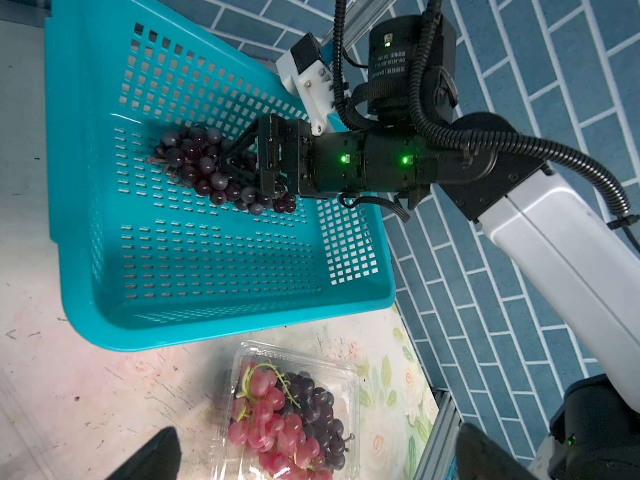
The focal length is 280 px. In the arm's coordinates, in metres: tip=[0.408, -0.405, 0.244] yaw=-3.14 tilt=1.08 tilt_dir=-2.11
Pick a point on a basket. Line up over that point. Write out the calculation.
Basket: pixel (204, 269)
Spot straight below the gripper: (137, 406)
Gap right in the picture ~ 0.036 m
Gap up in the picture ~ 0.130 m
Picture right, in the arm's axes = (cos(yaw), sin(yaw)) = (cos(-3.14), sin(-3.14)) = (-1.000, -0.002)
Picture up, in the arm's axes = (-sin(yaw), cos(yaw)) = (0.002, -1.000)
Move = gap right * picture right + gap up * picture up = 0.036 * (-1.000, -0.002) + 0.130 * (0.002, -1.000) = (-0.036, -0.130) m
New position = tip + move = (0.408, -0.405) + (-0.036, -0.130) = (0.372, -0.535) m
Length of the move = sqrt((-0.036)**2 + (-0.130)**2) = 0.135 m
Lined up to begin with (within 0.02 m)? 0.135 >= 0.02, so no
